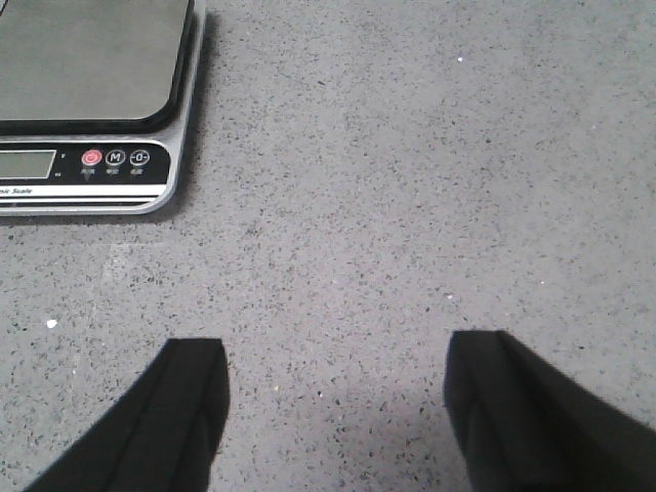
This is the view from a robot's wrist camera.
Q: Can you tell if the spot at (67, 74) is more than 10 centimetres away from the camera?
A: Yep
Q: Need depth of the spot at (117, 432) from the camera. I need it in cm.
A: About 7.8 centimetres from the camera.
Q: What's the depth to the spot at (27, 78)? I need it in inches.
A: 13.0 inches.
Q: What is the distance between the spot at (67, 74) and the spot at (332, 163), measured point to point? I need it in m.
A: Estimated: 0.182 metres.
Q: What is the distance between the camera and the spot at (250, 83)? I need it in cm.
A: 37.5 centimetres or so.
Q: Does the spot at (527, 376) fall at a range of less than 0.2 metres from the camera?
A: Yep
